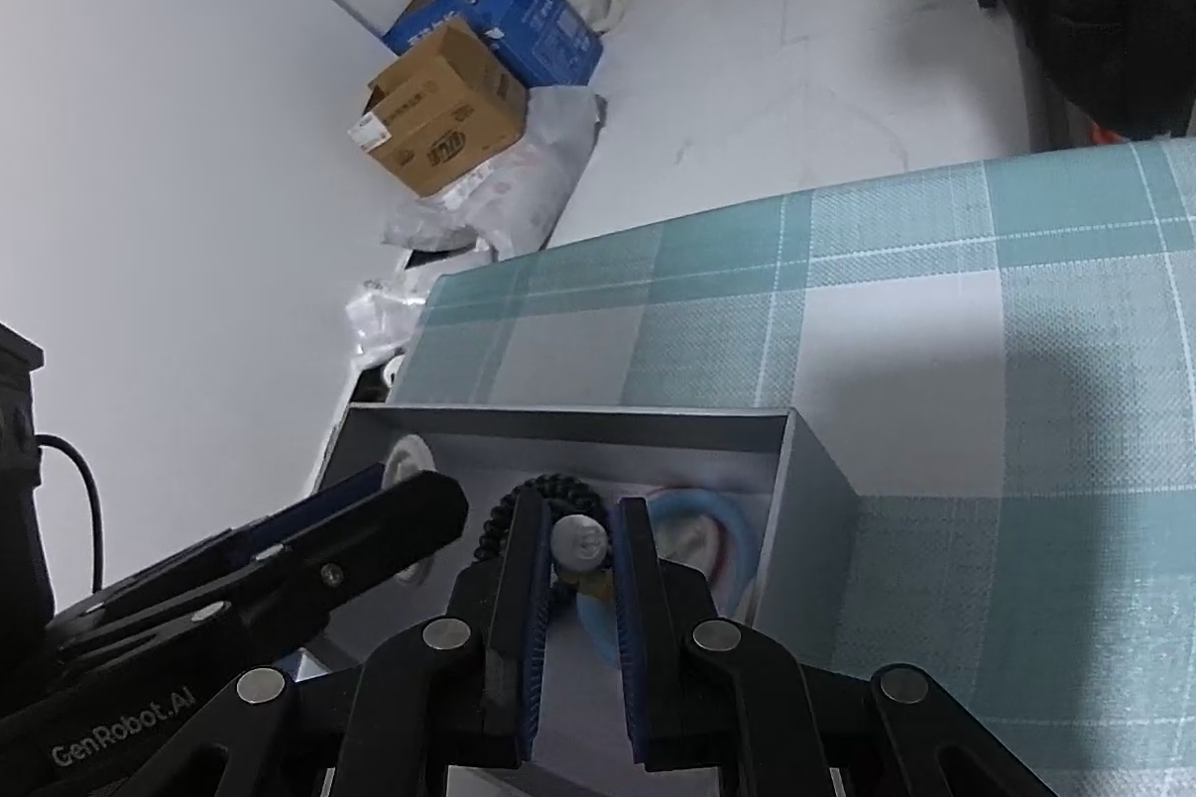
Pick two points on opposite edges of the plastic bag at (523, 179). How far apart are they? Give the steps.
True size: about 39.8 cm
Opposite edges: (445, 249), (600, 112)
Size in the image = sqrt((600 - 445)^2 + (249 - 112)^2) = 207 px
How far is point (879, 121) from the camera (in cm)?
74.9
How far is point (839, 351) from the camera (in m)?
0.187
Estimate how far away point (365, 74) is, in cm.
113.0
